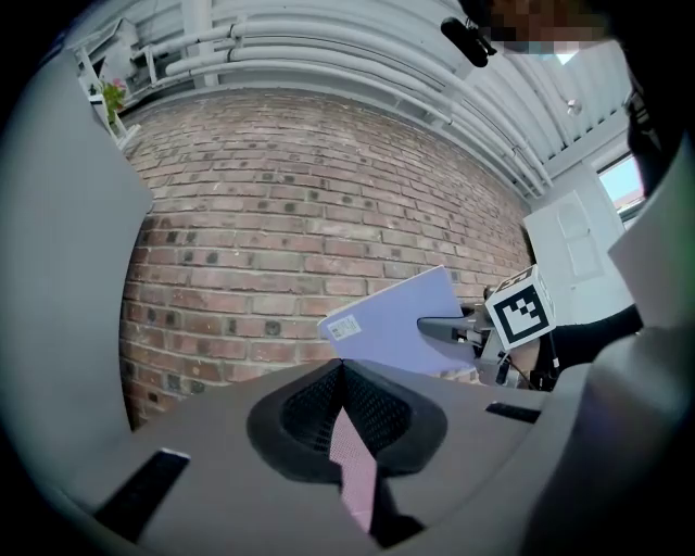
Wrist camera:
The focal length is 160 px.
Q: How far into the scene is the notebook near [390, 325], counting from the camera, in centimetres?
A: approx. 27 centimetres
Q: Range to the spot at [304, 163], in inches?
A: approx. 20 inches
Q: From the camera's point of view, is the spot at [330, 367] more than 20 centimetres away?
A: no
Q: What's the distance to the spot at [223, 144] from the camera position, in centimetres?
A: approx. 45 centimetres
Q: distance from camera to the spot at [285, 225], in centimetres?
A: approx. 45 centimetres
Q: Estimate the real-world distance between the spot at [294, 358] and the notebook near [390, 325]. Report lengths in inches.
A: approx. 10 inches
